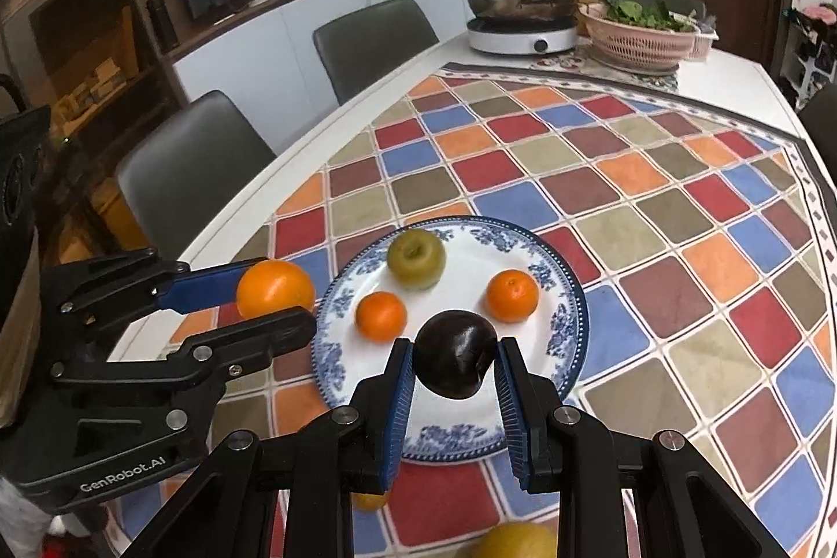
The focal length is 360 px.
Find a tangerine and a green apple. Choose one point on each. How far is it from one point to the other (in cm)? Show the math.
Tangerine: pixel (511, 294), depth: about 24.9 cm
Green apple: pixel (416, 257), depth: about 27.3 cm
Offset in the image plane: about 7.5 cm
Depth offset = 27.3 - 24.9 = 2.4 cm
Total distance = sqrt(offset in the image plane^2 + depth offset^2) = sqrt(7.5^2 + 2.4^2) = 7.9 cm
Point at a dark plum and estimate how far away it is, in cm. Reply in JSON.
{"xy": [456, 352], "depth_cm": 10.9}
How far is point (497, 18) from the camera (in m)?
0.609
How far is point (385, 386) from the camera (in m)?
0.091
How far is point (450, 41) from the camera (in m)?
0.790
